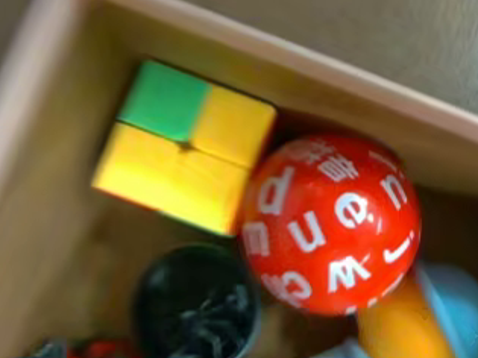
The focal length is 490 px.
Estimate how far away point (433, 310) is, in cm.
18.0
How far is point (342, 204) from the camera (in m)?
0.16
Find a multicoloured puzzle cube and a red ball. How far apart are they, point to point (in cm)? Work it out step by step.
Multicoloured puzzle cube: pixel (190, 132), depth ≈ 17.7 cm
Red ball: pixel (331, 214), depth ≈ 15.8 cm
Gap across the image ≈ 5.7 cm
Depth gap = 17.7 - 15.8 = 1.9 cm
Straight-line distance = √(gap across the image² + depth gap²) = √(5.7² + 1.9²) = 6.0 cm
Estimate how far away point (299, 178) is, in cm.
16.2
